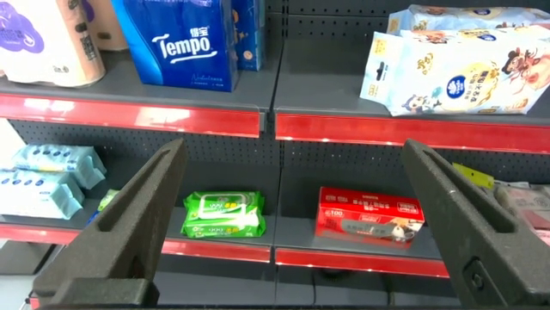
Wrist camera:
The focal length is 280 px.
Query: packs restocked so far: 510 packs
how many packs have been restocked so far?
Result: 510 packs
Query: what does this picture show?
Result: a gripper's two dark jaws in front of store-style shelves stocked with packs of tissues, wipes and similar packaged goods.
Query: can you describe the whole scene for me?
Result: dark shelves with red front strips and perforated back panels hold colourful packaged goods, with a blue tempo pack and white packs up top and light blue, green and red packs below. there's a fair amount of empty space between the items. two dark gripper jaws reach in from the left and right sides.
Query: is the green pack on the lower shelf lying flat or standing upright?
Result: it's lying flat on the shelf.
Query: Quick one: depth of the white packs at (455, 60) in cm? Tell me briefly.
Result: About 36.3 centimetres.
